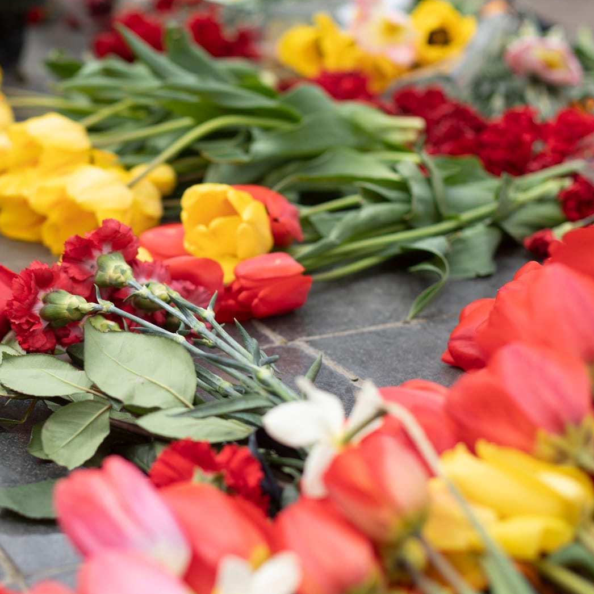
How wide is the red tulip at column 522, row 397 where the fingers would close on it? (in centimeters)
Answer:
4.6 cm.
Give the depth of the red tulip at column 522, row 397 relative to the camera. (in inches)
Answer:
22.3 in.
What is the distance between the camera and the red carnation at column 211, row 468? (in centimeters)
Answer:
64.2 cm.
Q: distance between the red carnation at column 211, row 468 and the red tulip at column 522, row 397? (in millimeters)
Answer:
151 mm.
